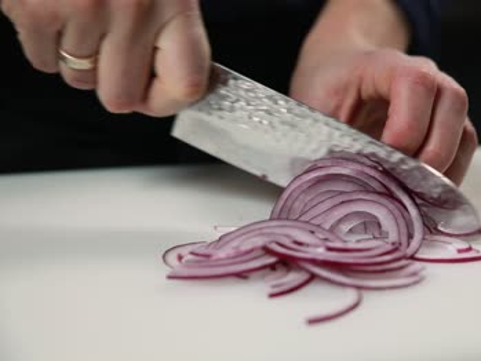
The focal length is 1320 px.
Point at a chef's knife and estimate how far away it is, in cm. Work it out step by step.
Pixel: (294, 138)
Edge pixels: (183, 110), (473, 207)
Size in pixels = sqrt((473 - 183)^2 + (207 - 110)^2) = 306 px
Real size: about 16.1 cm
Depth = focal length * real size / size in pixels = 1320 * 16.1 / 306 = 69.5 cm
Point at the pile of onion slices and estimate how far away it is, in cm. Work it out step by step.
Pixel: (336, 236)
Edge pixels: (163, 258), (477, 222)
Size in pixels = sqrt((477 - 163)^2 + (258 - 222)^2) = 316 px
Real size: about 15.7 cm
Depth = focal length * real size / size in pixels = 1320 * 15.7 / 316 = 65.6 cm
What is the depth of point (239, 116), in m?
0.705
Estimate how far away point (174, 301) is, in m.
0.610
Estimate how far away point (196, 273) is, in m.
0.625
